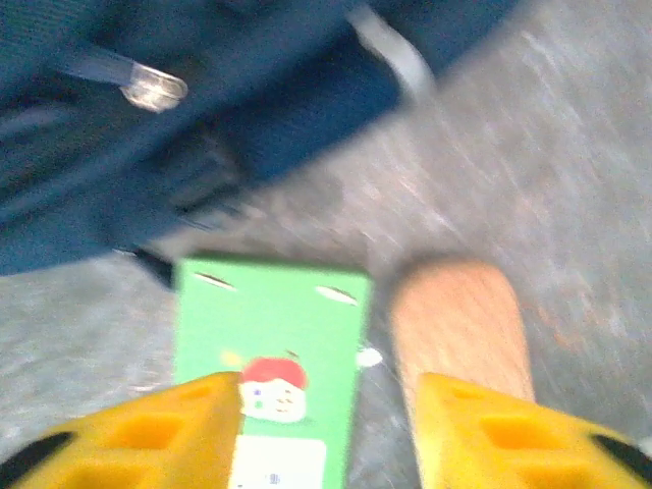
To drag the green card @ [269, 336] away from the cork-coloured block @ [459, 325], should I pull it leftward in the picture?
Yes.
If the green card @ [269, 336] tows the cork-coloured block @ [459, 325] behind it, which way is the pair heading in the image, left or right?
Left.
